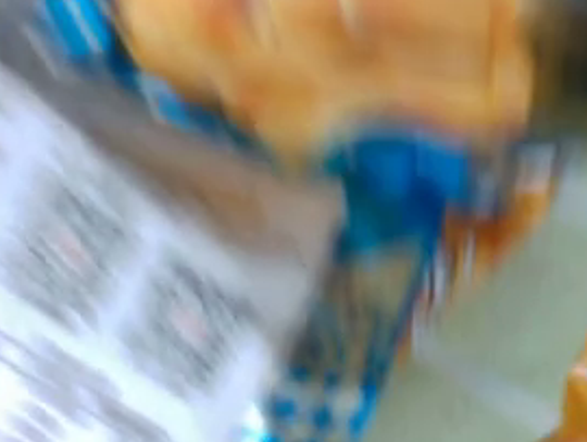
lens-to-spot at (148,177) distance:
241 mm
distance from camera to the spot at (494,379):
279 mm
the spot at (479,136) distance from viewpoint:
241 mm
